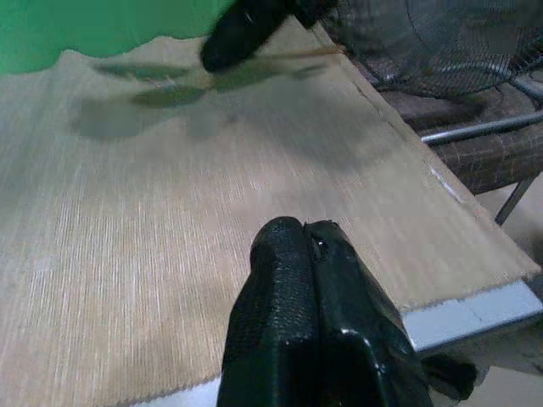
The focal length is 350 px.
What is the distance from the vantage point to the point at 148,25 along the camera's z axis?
12.40 inches

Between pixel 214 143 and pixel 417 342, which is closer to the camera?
pixel 417 342

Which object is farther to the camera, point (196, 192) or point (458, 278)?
point (196, 192)

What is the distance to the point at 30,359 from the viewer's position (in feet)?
0.479

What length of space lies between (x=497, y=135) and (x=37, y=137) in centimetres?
68.8

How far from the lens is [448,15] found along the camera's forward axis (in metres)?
0.491

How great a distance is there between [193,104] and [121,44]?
126mm

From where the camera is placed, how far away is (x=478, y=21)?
500mm

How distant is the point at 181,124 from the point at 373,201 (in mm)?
144

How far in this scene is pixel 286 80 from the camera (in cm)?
26.7

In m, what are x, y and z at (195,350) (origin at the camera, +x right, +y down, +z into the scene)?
(-0.033, 0.061, 0.143)

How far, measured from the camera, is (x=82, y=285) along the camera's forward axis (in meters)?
0.167

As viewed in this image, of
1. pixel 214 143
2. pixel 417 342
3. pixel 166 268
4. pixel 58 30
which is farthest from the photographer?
pixel 58 30

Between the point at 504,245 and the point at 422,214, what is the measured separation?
3.8 centimetres

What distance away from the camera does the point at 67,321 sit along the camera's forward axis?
0.155 metres

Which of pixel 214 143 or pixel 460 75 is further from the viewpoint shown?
pixel 460 75

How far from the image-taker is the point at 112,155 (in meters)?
0.228

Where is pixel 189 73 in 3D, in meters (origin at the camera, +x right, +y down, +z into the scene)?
(-0.071, -0.109, 0.287)

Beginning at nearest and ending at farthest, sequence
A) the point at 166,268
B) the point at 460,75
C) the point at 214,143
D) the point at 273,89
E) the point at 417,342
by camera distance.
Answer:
the point at 417,342 < the point at 166,268 < the point at 214,143 < the point at 273,89 < the point at 460,75

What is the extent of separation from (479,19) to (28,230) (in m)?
0.603

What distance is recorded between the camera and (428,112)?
0.627 metres

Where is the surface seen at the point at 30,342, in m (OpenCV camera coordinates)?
(-0.106, 0.061, 0.151)

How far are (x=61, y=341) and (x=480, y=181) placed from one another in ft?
2.268
